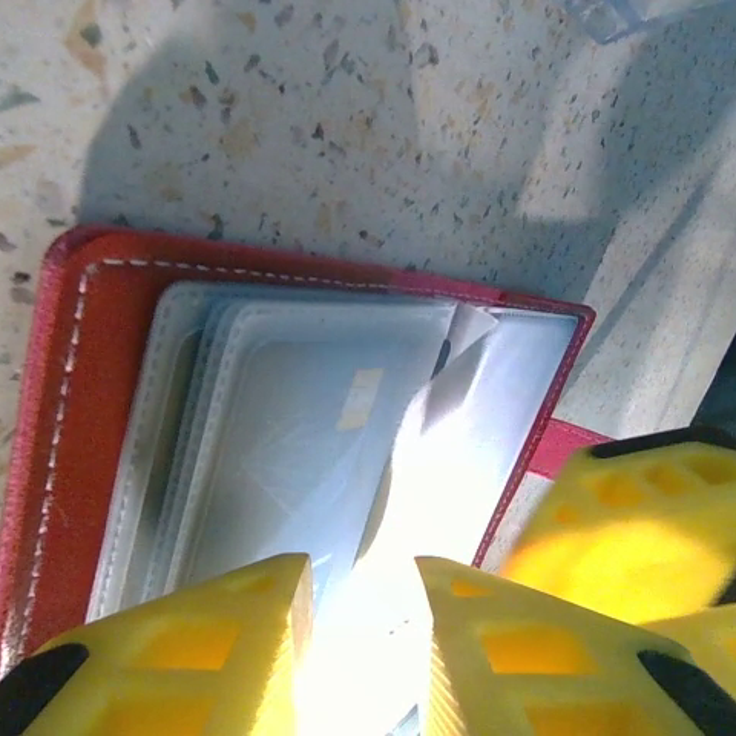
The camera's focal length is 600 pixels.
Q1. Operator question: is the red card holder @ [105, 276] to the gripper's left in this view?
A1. Yes.

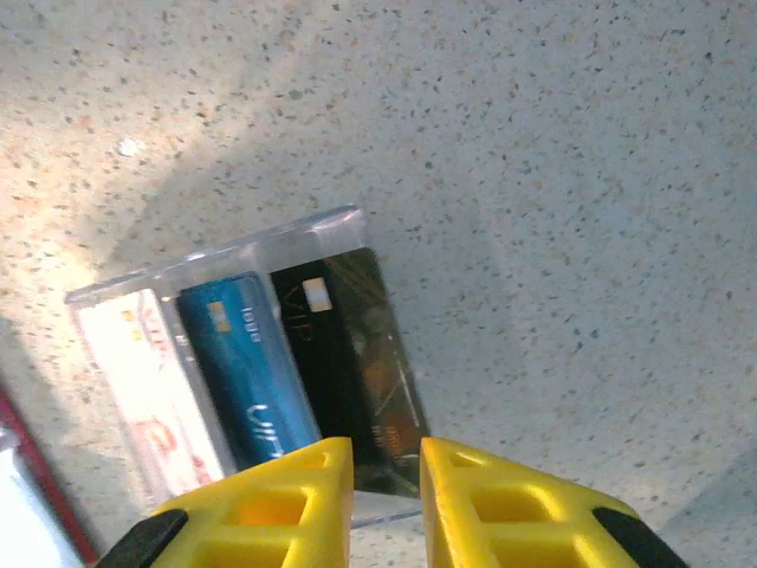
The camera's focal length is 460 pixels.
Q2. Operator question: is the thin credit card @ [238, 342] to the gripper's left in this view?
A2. Yes.

